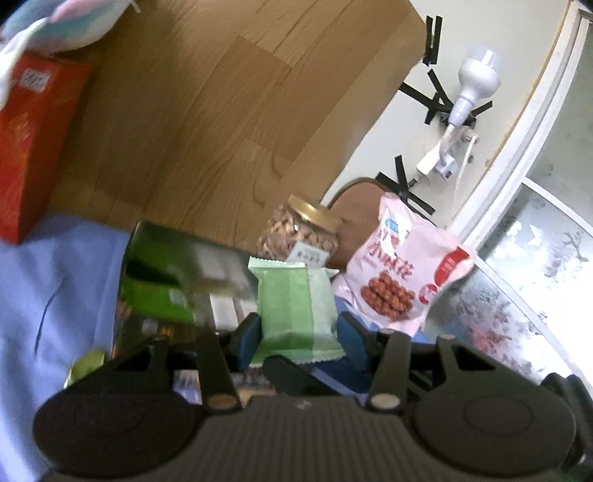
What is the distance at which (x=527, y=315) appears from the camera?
502 millimetres

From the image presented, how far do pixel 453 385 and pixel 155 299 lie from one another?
0.180m

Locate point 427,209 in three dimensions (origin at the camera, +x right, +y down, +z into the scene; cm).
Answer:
(29.1, -10.8, 60.4)

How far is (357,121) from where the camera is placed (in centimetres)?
40.3

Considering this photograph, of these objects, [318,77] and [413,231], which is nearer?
[318,77]

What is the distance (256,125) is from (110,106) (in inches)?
8.13

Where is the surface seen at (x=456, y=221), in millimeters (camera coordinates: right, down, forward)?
(417, -92, 672)

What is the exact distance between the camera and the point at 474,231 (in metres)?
0.658

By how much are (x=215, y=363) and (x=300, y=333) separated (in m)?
0.061

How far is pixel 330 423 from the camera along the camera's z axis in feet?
0.170

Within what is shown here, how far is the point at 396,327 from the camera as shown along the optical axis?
0.546 m

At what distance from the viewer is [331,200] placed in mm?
477

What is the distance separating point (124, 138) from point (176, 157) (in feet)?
0.266

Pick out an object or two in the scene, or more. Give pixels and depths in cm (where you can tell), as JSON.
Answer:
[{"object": "green packet", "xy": [297, 312]}, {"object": "nut jar", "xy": [300, 237], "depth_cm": 38.5}, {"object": "green box", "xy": [174, 274], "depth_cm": 20.8}]

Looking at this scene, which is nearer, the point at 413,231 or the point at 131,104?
the point at 131,104

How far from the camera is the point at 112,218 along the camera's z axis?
1.088ft

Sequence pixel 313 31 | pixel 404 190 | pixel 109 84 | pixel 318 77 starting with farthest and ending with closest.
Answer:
pixel 404 190, pixel 318 77, pixel 313 31, pixel 109 84

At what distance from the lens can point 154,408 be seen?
52 millimetres
